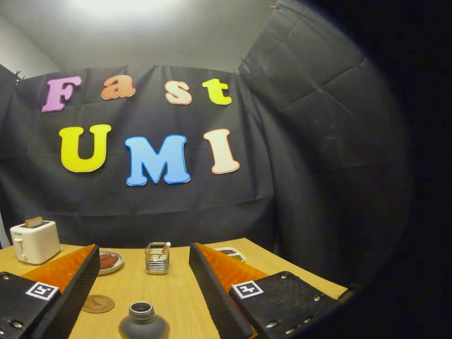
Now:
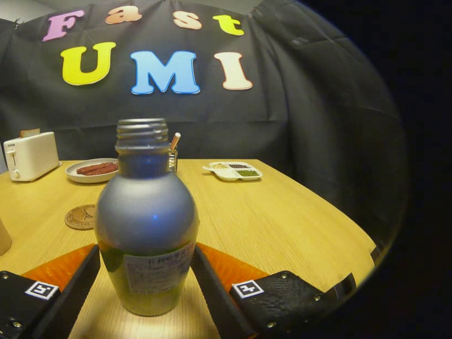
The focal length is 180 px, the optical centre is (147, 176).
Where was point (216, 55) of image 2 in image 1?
[205, 135]
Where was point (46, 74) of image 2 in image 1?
[45, 154]
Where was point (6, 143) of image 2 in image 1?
[12, 230]
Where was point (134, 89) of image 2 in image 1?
[128, 181]
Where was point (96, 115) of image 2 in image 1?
[94, 204]
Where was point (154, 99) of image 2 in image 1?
[148, 190]
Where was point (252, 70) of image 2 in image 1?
[240, 145]
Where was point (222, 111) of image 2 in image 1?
[211, 197]
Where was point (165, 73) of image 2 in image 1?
[157, 162]
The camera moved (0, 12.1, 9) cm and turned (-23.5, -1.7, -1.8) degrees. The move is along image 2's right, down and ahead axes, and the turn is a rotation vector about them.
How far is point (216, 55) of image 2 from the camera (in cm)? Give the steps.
Same point in image 1: (205, 135)
Lens distortion: too large to triangulate
Depth ~ 64.7 cm
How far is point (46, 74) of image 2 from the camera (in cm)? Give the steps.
Same point in image 1: (45, 154)
Lens distortion: too large to triangulate
Depth ~ 74.9 cm
